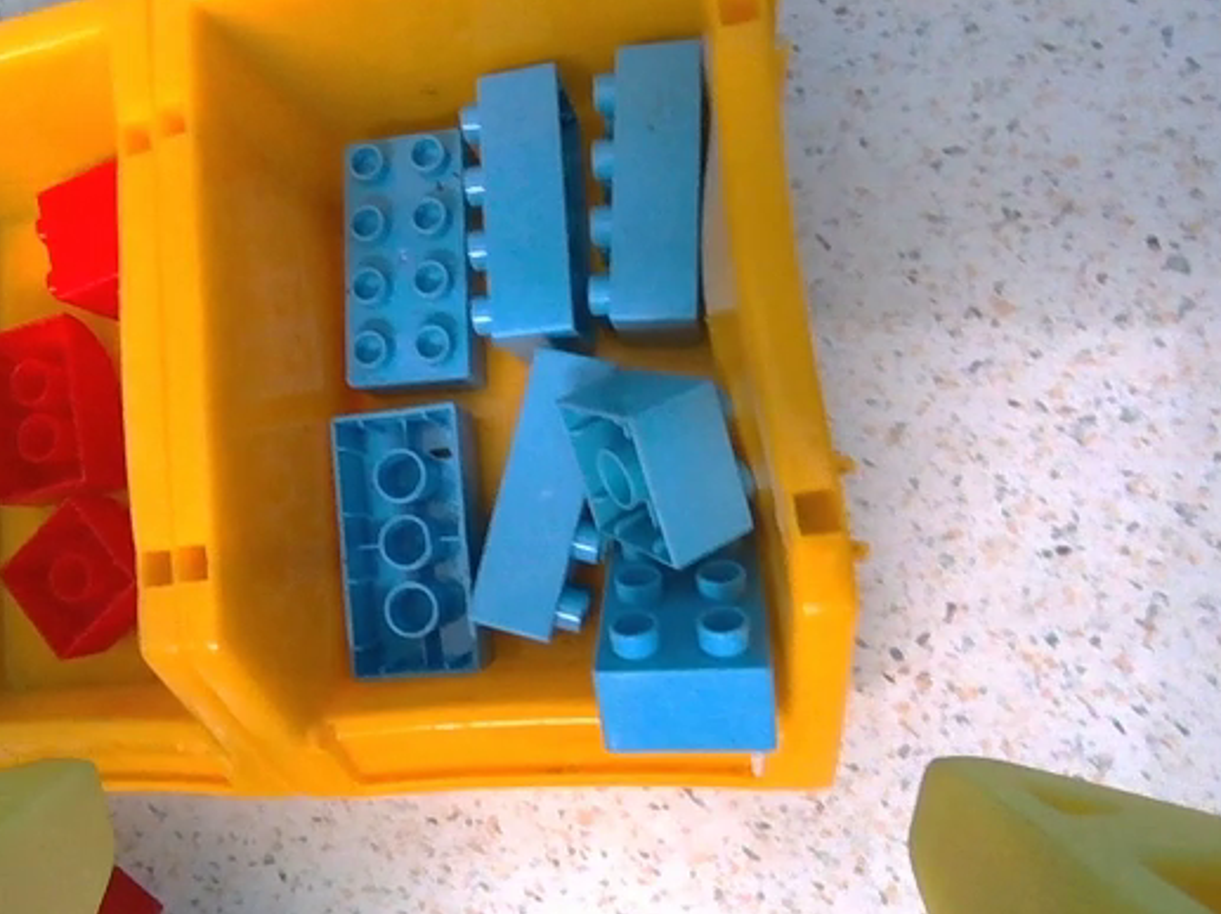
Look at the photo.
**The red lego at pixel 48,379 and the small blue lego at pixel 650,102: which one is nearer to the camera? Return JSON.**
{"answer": "small blue lego"}

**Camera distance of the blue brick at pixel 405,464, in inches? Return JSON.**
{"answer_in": 8.8}

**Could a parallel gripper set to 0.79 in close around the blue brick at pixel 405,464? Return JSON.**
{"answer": false}

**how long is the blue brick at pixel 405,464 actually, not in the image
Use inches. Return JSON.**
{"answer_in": 2.4}

